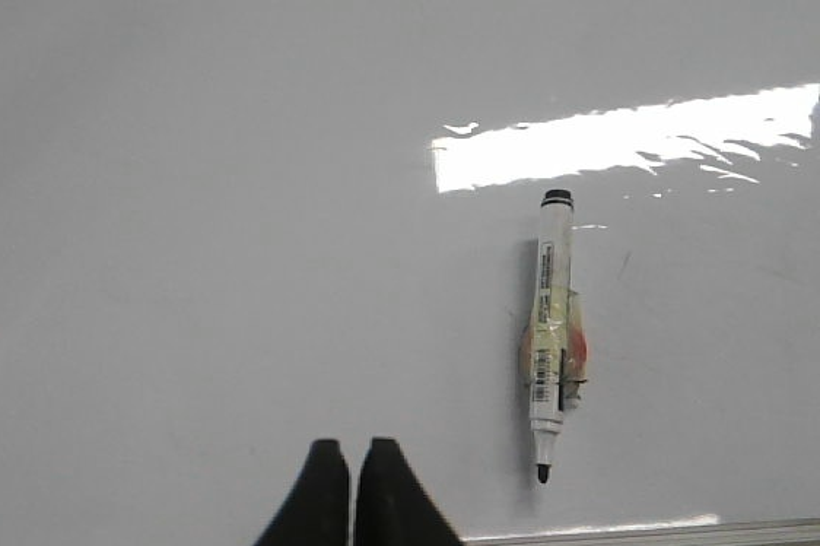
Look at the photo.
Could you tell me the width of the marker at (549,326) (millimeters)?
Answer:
16mm
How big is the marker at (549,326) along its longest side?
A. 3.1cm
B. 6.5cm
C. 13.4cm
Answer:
C
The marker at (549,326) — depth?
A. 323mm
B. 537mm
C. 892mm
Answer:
A
